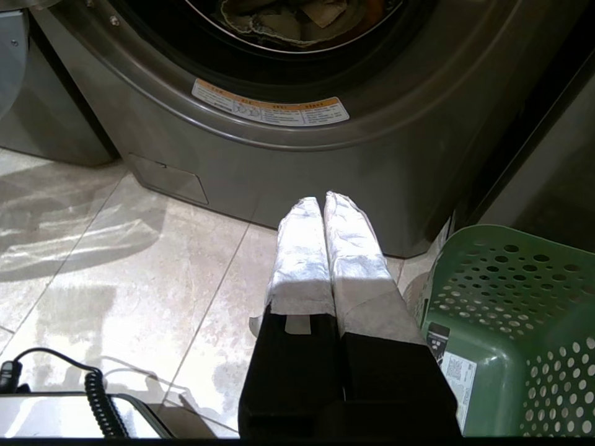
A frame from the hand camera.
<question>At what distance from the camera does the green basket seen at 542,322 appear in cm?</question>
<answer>64.7 cm</answer>
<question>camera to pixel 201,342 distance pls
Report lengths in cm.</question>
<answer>75.2 cm</answer>
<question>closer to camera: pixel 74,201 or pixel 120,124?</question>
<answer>Pixel 120,124</answer>
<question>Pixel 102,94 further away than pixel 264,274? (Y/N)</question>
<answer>N</answer>
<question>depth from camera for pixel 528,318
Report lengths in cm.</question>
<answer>65.8 cm</answer>
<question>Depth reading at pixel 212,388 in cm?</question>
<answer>71.4 cm</answer>
